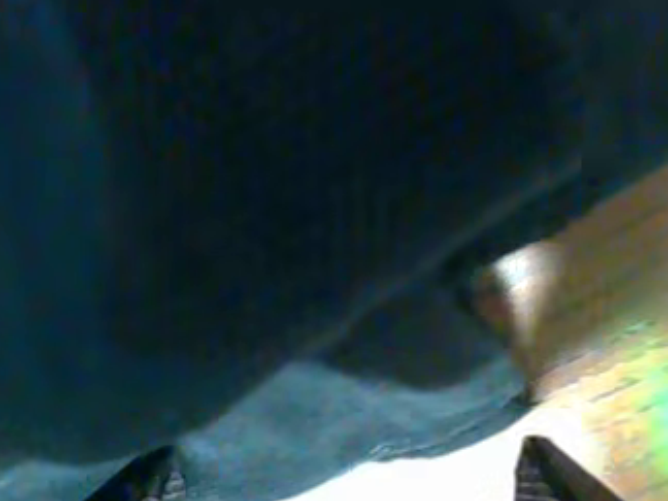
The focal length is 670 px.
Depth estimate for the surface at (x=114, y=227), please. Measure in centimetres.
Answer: roughly 7 cm
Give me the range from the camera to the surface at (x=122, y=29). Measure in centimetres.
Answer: roughly 6 cm
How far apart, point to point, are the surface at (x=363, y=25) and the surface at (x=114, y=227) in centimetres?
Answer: roughly 4 cm
